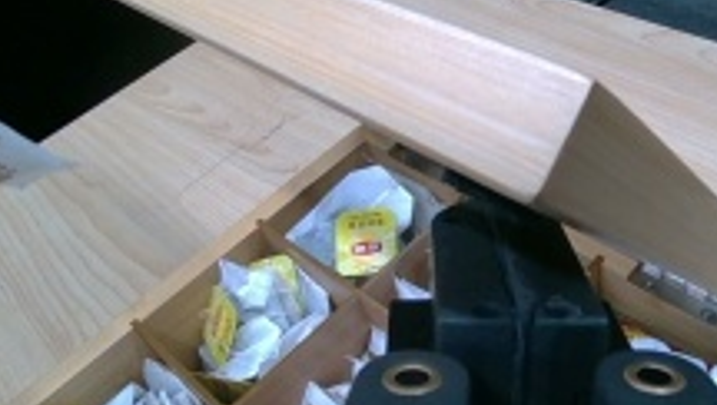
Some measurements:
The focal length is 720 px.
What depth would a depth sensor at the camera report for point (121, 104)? 58.7 cm
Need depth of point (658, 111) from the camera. 43.1 cm
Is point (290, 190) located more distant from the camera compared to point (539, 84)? yes
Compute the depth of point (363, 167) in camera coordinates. 36.2 cm
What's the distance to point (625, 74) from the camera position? 46.1 cm
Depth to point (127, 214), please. 48.9 cm
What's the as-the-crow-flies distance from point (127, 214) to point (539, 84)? 45.4 cm
